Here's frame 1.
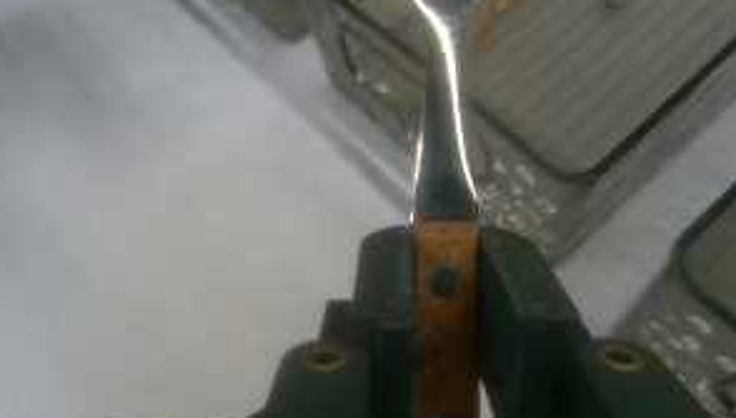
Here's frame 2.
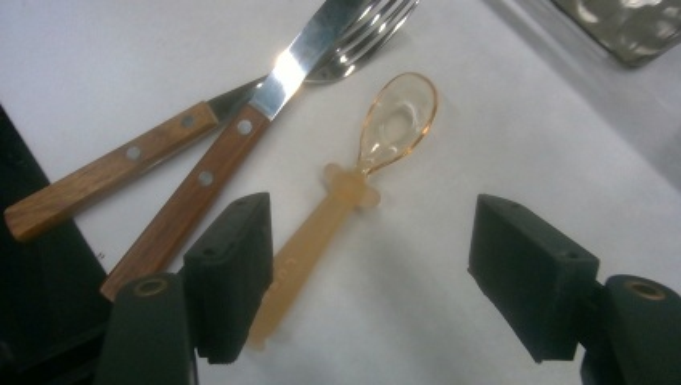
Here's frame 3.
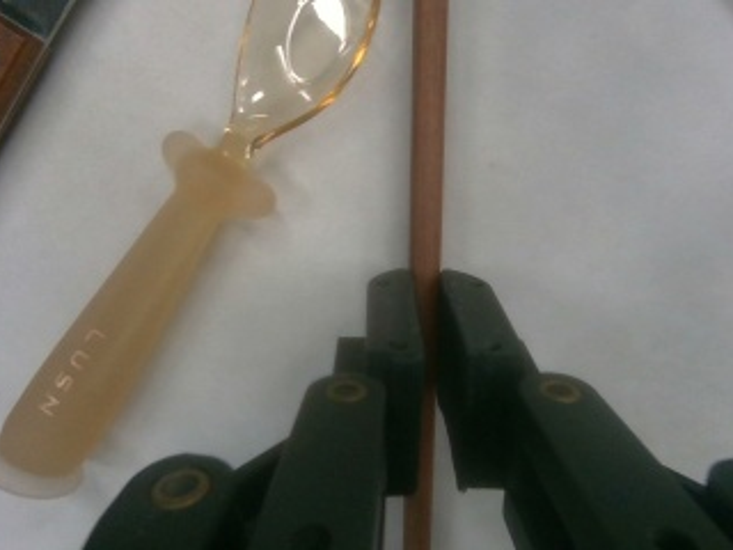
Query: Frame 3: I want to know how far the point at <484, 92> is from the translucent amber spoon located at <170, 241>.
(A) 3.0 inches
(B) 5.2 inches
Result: A
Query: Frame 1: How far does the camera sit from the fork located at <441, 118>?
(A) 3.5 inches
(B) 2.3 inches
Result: A
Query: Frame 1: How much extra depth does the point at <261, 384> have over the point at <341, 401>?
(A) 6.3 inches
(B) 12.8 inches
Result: A
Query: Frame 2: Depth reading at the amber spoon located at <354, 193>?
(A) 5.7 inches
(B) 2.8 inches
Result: A
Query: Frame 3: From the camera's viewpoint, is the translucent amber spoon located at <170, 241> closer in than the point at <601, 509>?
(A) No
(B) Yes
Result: A
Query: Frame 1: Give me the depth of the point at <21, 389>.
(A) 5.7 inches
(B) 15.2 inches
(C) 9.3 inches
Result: C
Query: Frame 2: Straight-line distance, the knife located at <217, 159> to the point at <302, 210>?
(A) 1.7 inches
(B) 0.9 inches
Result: A
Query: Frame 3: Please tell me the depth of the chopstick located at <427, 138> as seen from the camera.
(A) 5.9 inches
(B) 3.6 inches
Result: B
